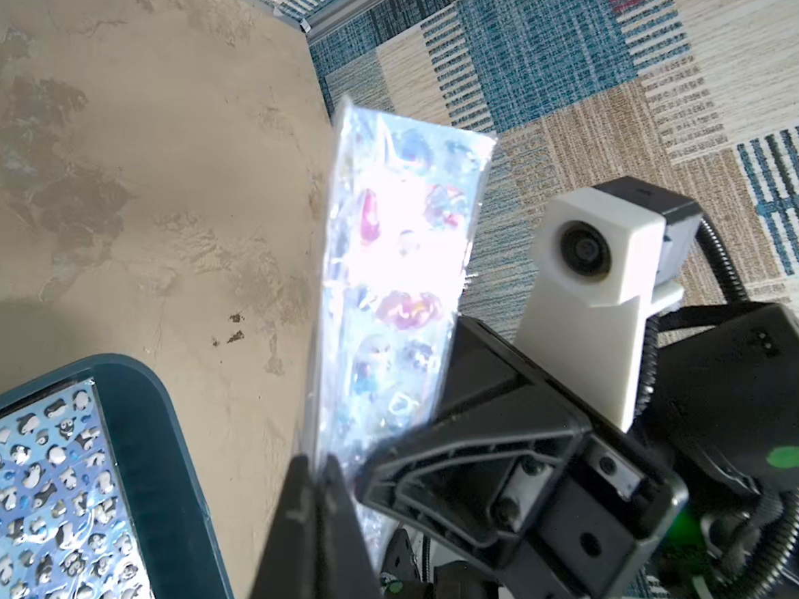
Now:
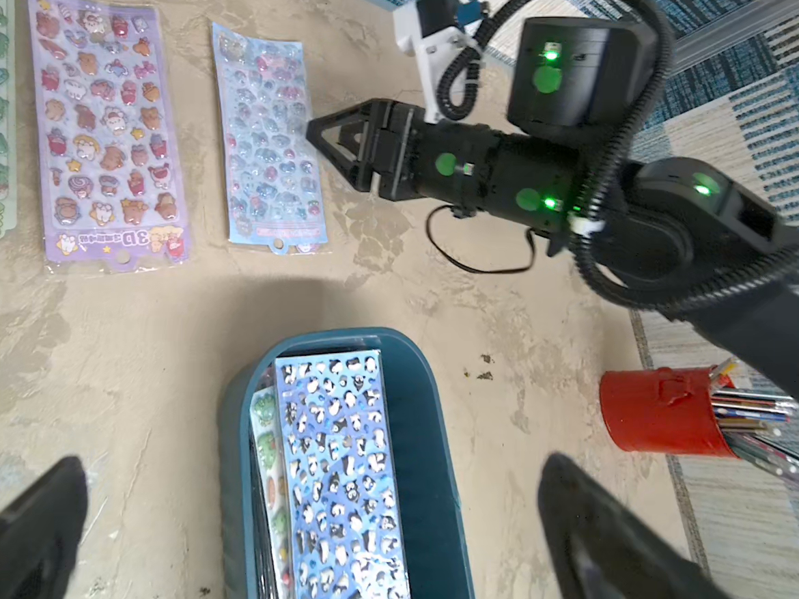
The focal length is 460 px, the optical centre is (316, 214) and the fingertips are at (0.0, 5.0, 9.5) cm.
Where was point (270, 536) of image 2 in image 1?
out of view
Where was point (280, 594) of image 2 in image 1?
out of view
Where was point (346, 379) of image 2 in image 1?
[47, 433]
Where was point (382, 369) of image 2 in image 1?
[99, 399]
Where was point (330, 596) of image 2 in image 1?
out of view
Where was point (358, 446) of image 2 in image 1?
[76, 506]
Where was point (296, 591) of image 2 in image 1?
out of view
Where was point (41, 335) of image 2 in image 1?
out of view
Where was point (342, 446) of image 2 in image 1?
[52, 518]
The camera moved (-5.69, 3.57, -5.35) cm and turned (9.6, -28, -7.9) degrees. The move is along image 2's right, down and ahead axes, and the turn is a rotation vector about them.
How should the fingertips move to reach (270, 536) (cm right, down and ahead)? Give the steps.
Same point in image 1: out of view, so can't triangulate
Estimated depth ≈ 27.5 cm
Right of the camera ≈ -2.8 cm
Down from the camera ≈ 18.1 cm
Offset = (right, down, depth) - fingertips = (-2.8, 18.1, 27.5) - (0.0, 5.0, 9.5) = (-2.8, 13.1, 18.0) cm
Between the fingers? no
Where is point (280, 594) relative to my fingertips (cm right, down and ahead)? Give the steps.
Same point in image 1: out of view, so can't triangulate
Estimated depth ≈ 27.1 cm
Right of the camera ≈ -2.1 cm
Down from the camera ≈ 21.1 cm
Offset = (right, down, depth) - fingertips = (-2.1, 21.1, 27.1) - (0.0, 5.0, 9.5) = (-2.1, 16.1, 17.6) cm
Between the fingers? no
